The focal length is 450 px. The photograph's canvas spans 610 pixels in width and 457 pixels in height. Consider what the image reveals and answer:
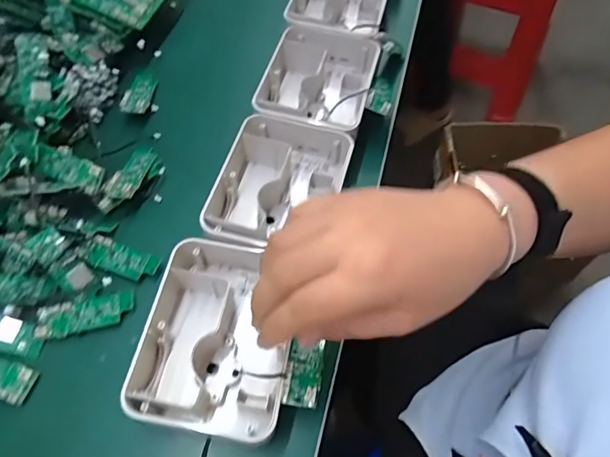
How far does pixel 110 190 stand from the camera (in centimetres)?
38.0

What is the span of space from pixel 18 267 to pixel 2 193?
0.062m

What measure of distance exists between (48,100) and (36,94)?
0.034 feet

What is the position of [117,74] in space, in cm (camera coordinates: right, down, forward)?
(-18.9, -15.5, 45.5)

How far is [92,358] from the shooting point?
333mm

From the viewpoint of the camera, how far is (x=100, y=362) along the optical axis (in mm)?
334

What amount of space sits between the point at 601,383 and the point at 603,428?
0.025m

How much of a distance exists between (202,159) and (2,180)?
0.575ft

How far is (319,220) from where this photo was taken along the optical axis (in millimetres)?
254

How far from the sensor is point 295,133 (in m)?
0.403

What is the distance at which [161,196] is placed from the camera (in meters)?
0.399

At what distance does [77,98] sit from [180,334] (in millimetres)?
243

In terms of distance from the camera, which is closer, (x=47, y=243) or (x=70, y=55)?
(x=47, y=243)

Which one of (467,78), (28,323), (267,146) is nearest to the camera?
(28,323)

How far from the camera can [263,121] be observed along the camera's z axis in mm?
401

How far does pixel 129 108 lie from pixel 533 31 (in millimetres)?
1202

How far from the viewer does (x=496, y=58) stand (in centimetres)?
128.4

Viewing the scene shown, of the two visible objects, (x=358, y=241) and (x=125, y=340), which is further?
(x=125, y=340)

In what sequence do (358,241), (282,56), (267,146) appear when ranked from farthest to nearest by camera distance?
(282,56) → (267,146) → (358,241)

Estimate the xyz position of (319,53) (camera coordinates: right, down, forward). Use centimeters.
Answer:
(1.5, -17.2, 45.0)

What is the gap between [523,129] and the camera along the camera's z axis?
38.12 inches

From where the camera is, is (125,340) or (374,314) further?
(125,340)

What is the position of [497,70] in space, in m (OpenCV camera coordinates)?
(0.551, -0.453, 1.320)
